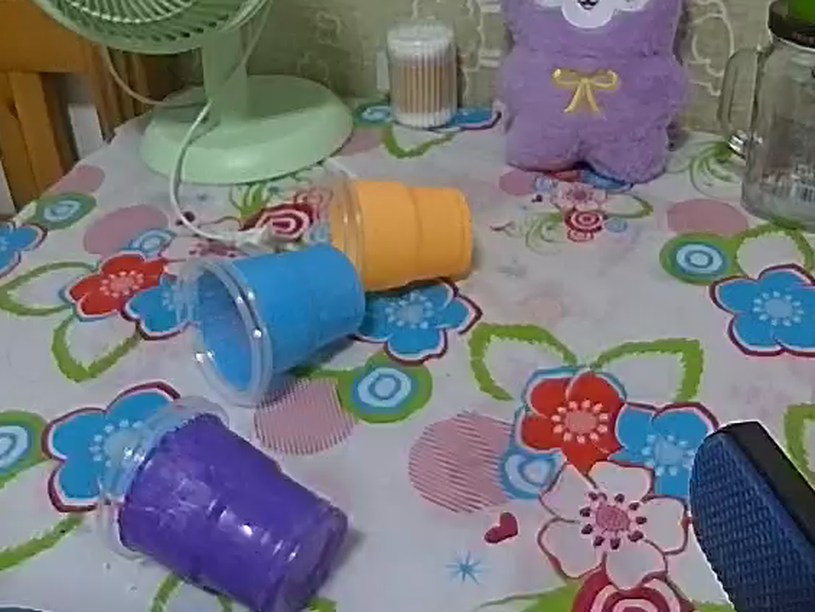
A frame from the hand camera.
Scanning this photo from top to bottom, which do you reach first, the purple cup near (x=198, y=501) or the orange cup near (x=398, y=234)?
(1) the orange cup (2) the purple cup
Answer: 1
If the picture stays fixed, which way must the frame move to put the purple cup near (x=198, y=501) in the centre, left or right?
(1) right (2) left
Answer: 2
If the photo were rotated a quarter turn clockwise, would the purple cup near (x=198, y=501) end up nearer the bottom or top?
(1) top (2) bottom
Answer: 1
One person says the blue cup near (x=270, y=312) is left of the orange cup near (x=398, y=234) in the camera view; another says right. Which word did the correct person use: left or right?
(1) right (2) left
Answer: 2
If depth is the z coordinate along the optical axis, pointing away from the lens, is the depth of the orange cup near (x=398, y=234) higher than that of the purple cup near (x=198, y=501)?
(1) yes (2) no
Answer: 1
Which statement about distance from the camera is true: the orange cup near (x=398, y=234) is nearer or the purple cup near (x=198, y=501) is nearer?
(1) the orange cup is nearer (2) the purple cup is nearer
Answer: 2
